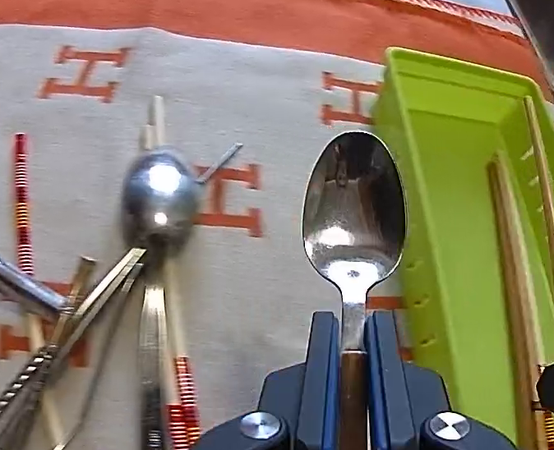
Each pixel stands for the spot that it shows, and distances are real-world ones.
Query: Distance, point <131, 310> to point <496, 78>? No need to be exact.
Result: The distance is about 265 mm.
Query: What's the range from the camera to point <496, 78>? No need to be exact.
Result: Roughly 304 mm.
Query: In this photo, does point <546, 426> lie less than 100 mm from the point the shot was taken from?
Result: Nope
Query: In the actual world, point <307, 316> is how far from point <550, 158>? No need to be exact.
Result: Looks like 187 mm.
